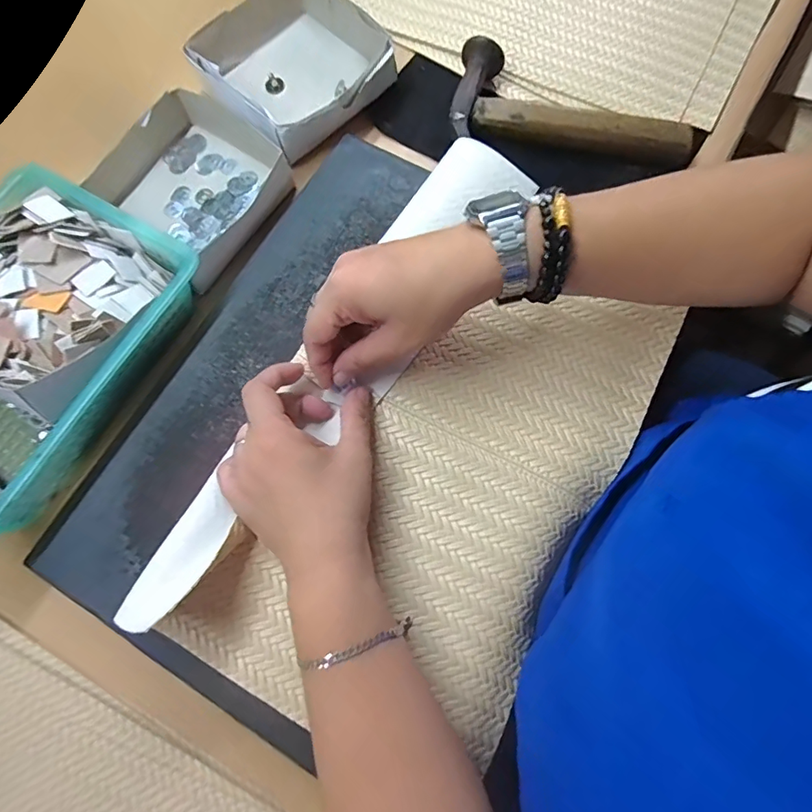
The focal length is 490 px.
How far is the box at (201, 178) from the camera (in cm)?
41.2
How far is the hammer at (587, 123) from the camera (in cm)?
41.7
